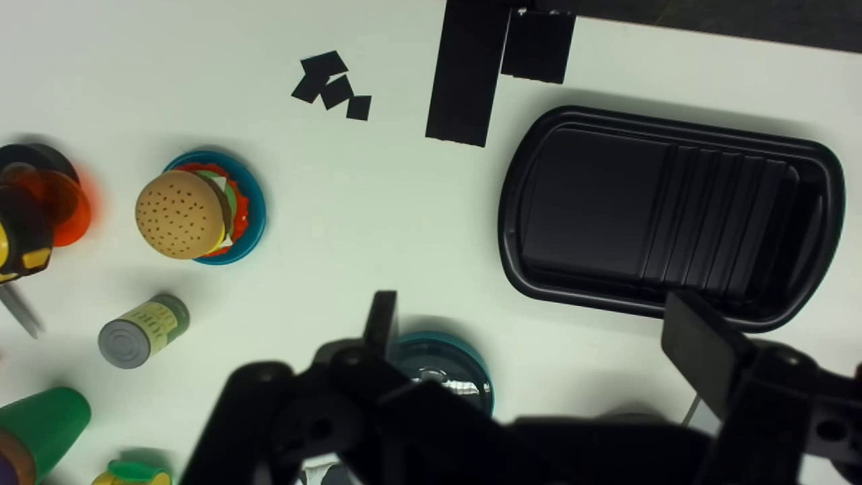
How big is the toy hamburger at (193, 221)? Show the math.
Actual size ≈ 9.2 cm
Edges: (160, 252), (248, 172)
Apparent size = √((248 − 160)² + (252 − 172)²) = 119 px
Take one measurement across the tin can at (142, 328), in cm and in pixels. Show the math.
Actual size ≈ 4.0 cm
Edges: (132, 310), (156, 352)
Apparent size = √((156 − 132)² + (352 − 310)²) = 48 px
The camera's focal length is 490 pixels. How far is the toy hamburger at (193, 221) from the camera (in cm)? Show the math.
Distance = focal length × actual size ÷ apparent size = 490 × 9.2 ÷ 119 = 37.9 cm
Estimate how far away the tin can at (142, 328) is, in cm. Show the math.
Distance = focal length × actual size ÷ apparent size = 490 × 4.0 ÷ 48 = 40.8 cm
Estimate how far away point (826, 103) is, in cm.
38.2
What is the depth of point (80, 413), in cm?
47.7
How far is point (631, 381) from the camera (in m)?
0.446
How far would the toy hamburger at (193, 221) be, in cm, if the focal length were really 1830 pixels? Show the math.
Distance = focal length × actual size ÷ apparent size = 1830 × 9.2 ÷ 119 = 141.5 cm
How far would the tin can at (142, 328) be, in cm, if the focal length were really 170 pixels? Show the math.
Distance = focal length × actual size ÷ apparent size = 170 × 4.0 ÷ 48 = 14.2 cm
